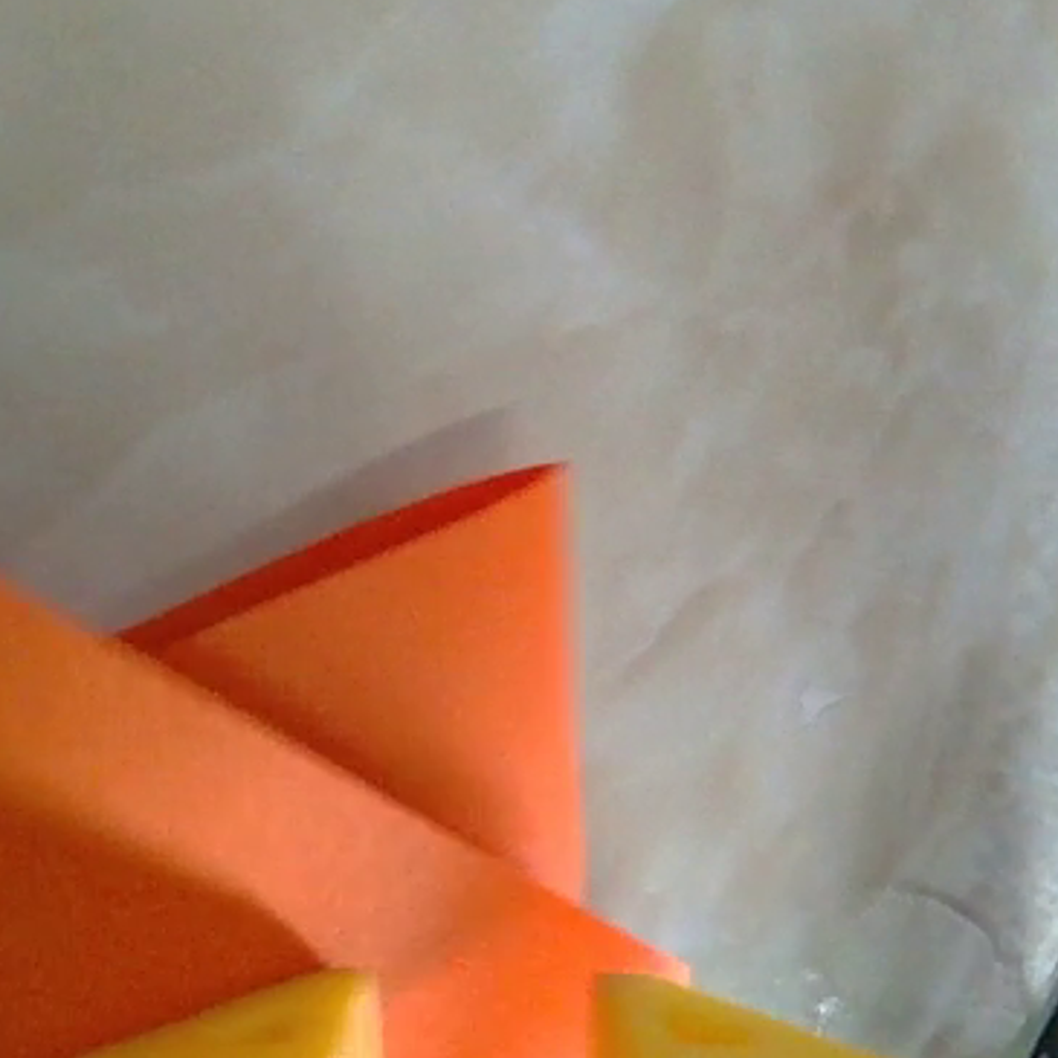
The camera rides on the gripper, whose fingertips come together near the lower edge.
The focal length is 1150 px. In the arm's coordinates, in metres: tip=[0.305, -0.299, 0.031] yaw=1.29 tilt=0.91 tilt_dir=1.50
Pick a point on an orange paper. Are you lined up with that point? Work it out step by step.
Orange paper: pixel (1, 847)
Going straight down, the gripper lands at: (433, 1003)
Error right in the picture ≈ -0.034 m
Error up in the picture ≈ 0.027 m
Picture right, in the arm's axes = (cos(yaw), sin(yaw)) = (cos(1.29), sin(1.29)) = (0.277, 0.961)
Picture up, in the arm's axes = (-sin(yaw), cos(yaw)) = (-0.961, 0.277)
Move = error right × picture right + error up × picture up = -0.034 × (0.277, 0.961) + 0.027 × (-0.961, 0.277) = (-0.035, -0.025) m
New position = tip + move = (0.305, -0.299) + (-0.035, -0.025) = (0.270, -0.324) m
Distance to move = √((-0.035)² + (-0.025)²) = 0.043 m
Lined up (within 0.02 m)? 0.043 ≥ 0.02, so no
